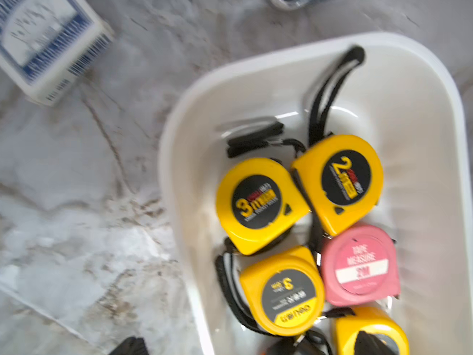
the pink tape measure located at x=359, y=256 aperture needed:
5.8 cm.
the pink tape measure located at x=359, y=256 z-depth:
18.3 cm.
